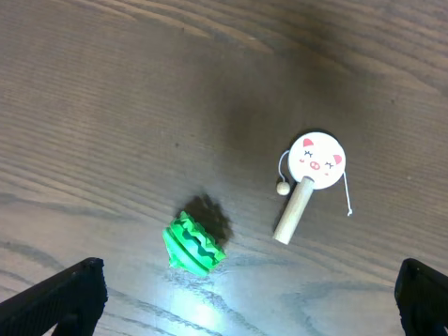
closest to lens, the pig-face rattle drum or the small green toy: small green toy
width of the small green toy (mm): 45
distance from the small green toy at (x=197, y=255) to the pig-face rattle drum at (x=316, y=157) (mm): 130
